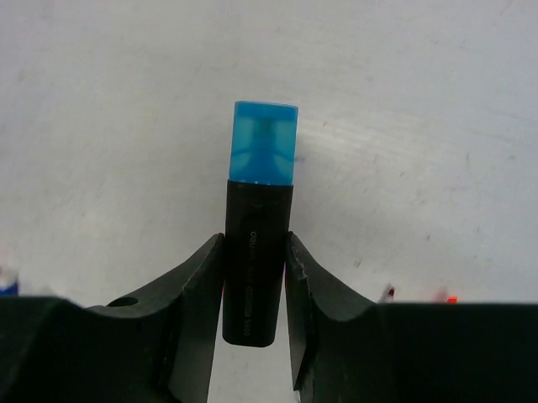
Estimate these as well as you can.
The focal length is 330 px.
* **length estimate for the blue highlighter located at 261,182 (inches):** 4.0
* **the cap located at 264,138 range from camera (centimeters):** 12.9
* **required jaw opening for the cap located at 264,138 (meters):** 0.025
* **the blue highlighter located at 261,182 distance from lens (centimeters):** 13.2
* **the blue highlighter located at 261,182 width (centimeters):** 2.6
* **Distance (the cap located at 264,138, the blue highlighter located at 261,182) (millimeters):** 17
